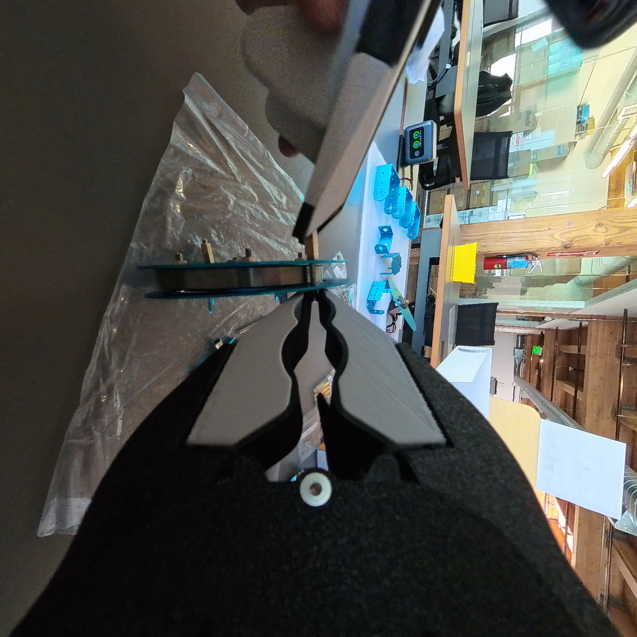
> quick q: point column 527, row 142 farther from cam than point column 494, row 289? Return a boolean.
false
> Which is further into the scene, point column 171, row 291 or point column 367, row 230?
Looks like point column 367, row 230.
> Which is the more distant of point column 419, row 411 and point column 26, row 511?
point column 26, row 511
> Distance from point column 171, row 291 to point column 26, row 511, in inches?
My estimate is 5.1 inches.
> depth from camera for point column 105, row 94
In inches, please.
It's about 5.8 inches away.
